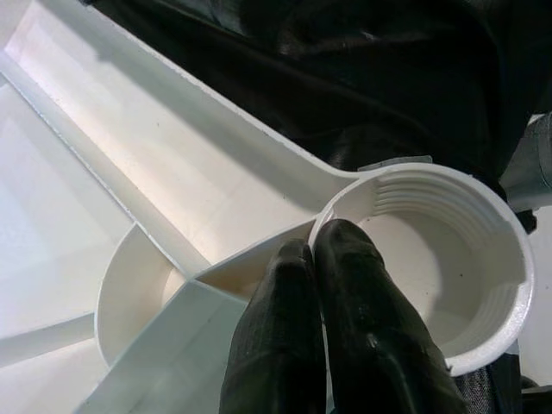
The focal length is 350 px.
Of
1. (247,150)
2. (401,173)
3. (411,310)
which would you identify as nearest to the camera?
(411,310)

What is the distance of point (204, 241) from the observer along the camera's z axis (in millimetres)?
154

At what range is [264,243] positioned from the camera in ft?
0.35

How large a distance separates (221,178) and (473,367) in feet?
0.38

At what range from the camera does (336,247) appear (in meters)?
0.08

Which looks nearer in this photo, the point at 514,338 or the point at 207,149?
the point at 514,338

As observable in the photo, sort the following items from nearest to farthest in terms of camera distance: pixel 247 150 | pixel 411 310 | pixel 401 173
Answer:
1. pixel 411 310
2. pixel 401 173
3. pixel 247 150

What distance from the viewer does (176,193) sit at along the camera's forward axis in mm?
167

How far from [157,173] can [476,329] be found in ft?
0.48

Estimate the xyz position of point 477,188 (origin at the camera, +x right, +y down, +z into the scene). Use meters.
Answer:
(0.054, -0.005, 0.094)

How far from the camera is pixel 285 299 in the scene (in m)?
0.07

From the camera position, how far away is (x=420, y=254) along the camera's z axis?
114 mm

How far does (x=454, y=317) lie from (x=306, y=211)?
2.39 inches

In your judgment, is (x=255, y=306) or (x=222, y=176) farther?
(x=222, y=176)

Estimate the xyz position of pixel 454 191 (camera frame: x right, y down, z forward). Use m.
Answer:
(0.050, -0.004, 0.099)

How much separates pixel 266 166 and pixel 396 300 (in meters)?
0.09

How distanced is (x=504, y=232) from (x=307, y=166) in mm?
62

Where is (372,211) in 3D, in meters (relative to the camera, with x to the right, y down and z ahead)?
(0.031, 0.002, 0.117)

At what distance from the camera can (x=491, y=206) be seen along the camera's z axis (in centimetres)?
9.3

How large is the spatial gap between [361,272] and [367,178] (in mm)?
43

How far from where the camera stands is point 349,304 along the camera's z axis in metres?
0.07

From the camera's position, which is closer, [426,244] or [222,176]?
[426,244]

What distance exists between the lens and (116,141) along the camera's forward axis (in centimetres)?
18.8
